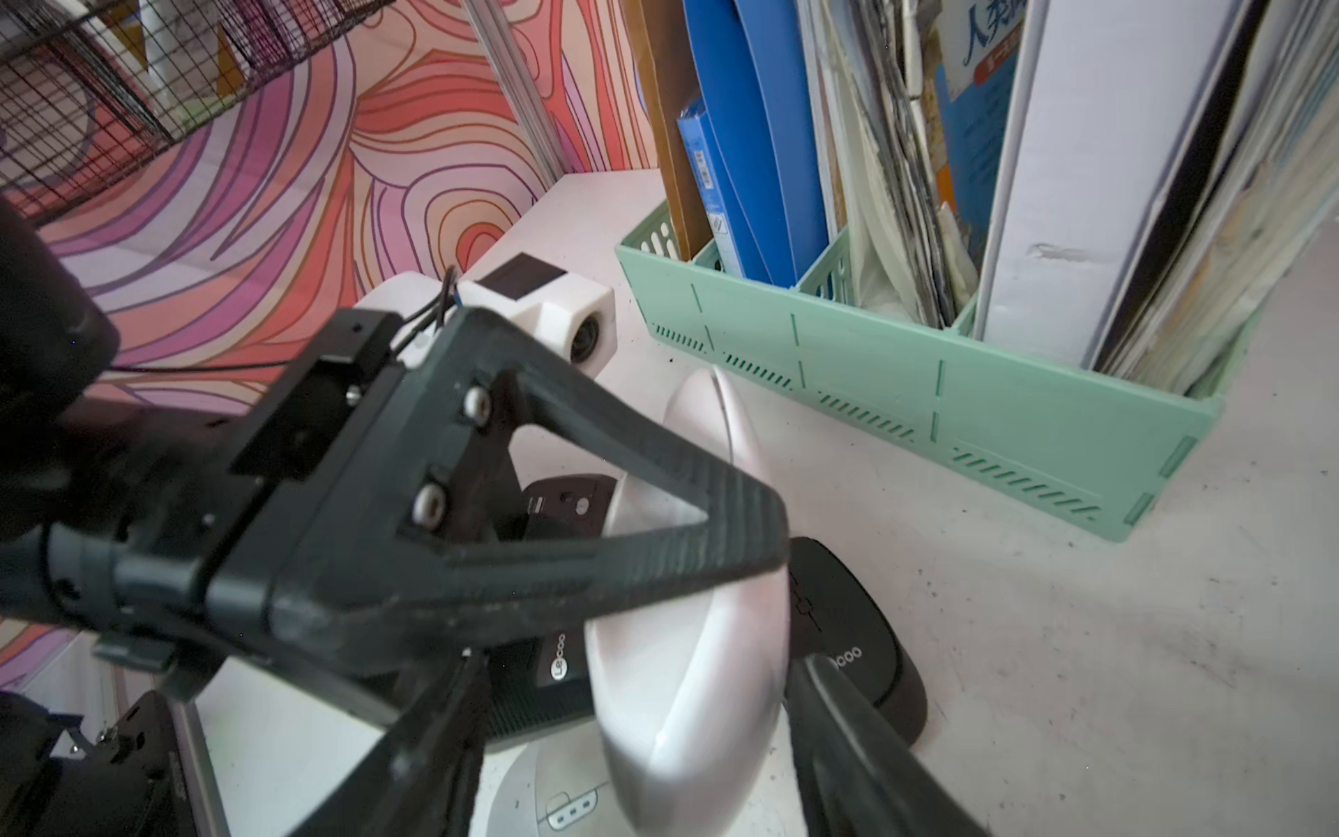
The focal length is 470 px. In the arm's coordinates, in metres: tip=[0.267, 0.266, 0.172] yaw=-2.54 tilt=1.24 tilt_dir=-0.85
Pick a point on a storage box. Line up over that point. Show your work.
Storage box: pixel (1076, 440)
Where the gripper would land: (650, 685)
Error right in the image: about 0.151 m
Error up in the image: about 0.099 m
Image right, in the arm's axes = (cos(yaw), sin(yaw)) = (cos(-2.54), sin(-2.54)) = (-0.824, -0.566)
Image up, in the arm's axes = (-sin(yaw), cos(yaw)) = (0.566, -0.824)
Move = error right * image right + error up * image up = 0.151 * (-0.824, -0.566) + 0.099 * (0.566, -0.824) = (-0.068, -0.167) m
Goal = tip + move = (0.267, 0.266) + (-0.068, -0.167) = (0.199, 0.099) m
Length of the move = sqrt((-0.068)^2 + (-0.167)^2) = 0.180 m
Already lined up (within 0.02 m)? 0.180 >= 0.02, so no
